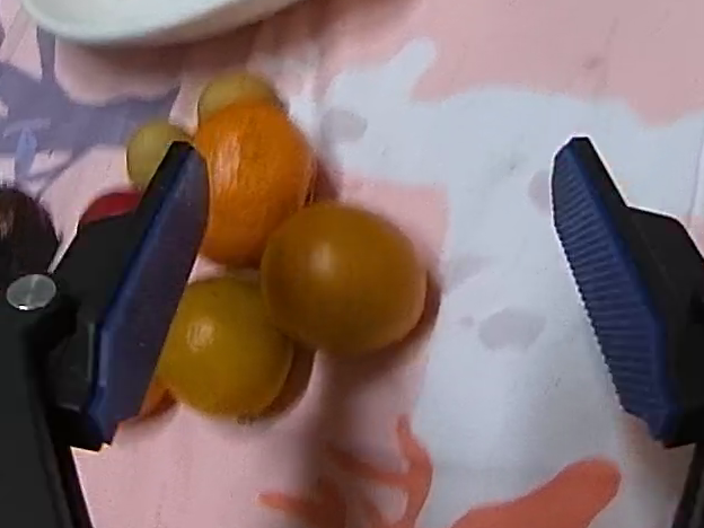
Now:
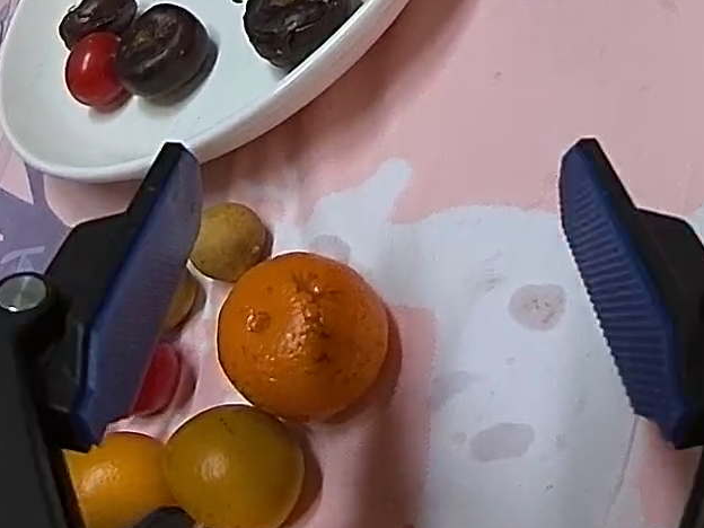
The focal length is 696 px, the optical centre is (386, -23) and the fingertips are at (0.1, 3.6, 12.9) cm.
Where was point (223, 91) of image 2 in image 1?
out of view
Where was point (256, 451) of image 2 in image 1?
[249, 321]
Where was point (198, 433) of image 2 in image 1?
[188, 299]
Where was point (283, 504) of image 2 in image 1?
[270, 386]
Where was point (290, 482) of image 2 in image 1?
[279, 362]
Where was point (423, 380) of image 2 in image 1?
[432, 262]
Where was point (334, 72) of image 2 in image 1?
out of view
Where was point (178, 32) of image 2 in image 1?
out of view
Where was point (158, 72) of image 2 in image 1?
out of view
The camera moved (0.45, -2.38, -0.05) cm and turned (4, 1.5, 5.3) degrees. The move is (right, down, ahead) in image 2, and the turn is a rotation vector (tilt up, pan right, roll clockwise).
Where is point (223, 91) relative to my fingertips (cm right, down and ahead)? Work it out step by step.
In image 1: out of view, so can't triangulate
Depth by eye ≈ 25.9 cm
Right of the camera ≈ -6.2 cm
Down from the camera ≈ 4.4 cm
Offset = (right, down, depth) − fingertips = (-6.2, 4.4, 25.9) − (0.1, 3.6, 12.9) = (-6.3, 0.8, 13.0) cm
If I closed now, would that point be between the fingertips? no
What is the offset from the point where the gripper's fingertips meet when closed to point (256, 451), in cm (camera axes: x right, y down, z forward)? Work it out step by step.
In image 1: (249, 321)
Lens distortion: too large to triangulate
Depth by eye ≈ 13.9 cm
Right of the camera ≈ -3.2 cm
Down from the camera ≈ 11.6 cm
Offset = (right, down, depth) − fingertips = (-3.2, 11.6, 13.9) − (0.1, 3.6, 12.9) = (-3.3, 8.0, 1.0) cm
If I closed now, would that point be between the fingertips? no
